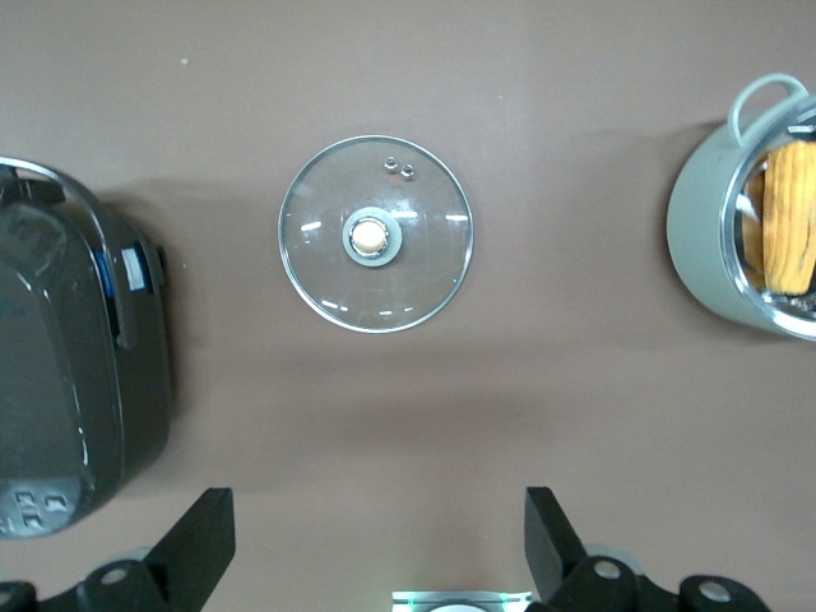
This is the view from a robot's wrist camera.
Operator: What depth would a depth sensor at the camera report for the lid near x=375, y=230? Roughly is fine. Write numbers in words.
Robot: fifty-five centimetres
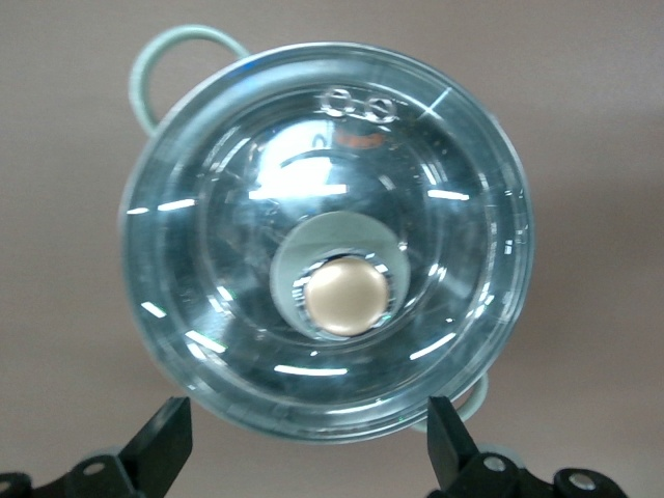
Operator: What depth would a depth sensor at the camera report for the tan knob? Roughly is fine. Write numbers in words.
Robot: eighteen centimetres
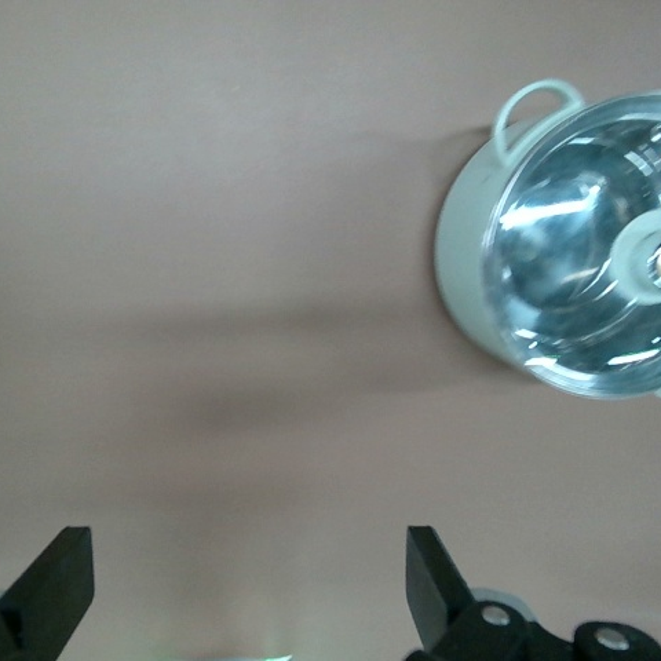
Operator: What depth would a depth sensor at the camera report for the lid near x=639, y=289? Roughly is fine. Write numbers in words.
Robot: thirty-eight centimetres
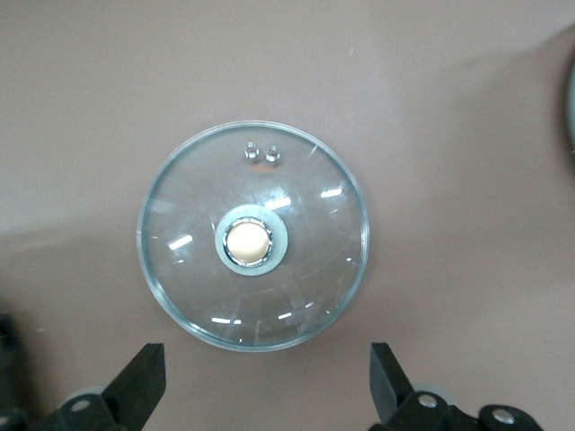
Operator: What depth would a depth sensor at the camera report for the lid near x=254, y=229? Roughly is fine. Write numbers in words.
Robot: thirty-two centimetres
